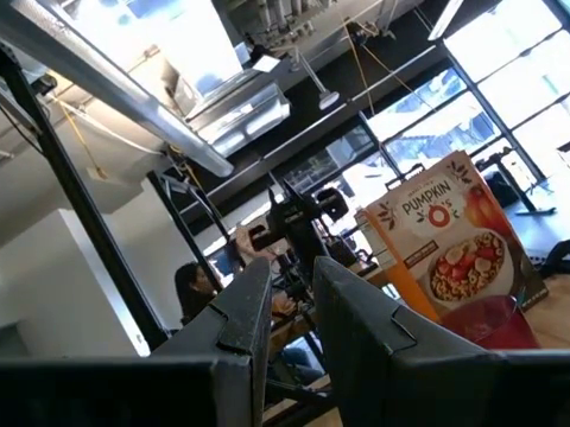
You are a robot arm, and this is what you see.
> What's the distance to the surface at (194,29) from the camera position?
Approx. 286.2 cm.
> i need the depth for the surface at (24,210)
Approx. 407.9 cm.
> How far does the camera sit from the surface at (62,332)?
Approx. 416.3 cm.
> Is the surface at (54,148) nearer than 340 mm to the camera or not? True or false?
False.
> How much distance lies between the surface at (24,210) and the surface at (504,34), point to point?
Approx. 590.4 cm.
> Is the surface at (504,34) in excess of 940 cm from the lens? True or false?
False.
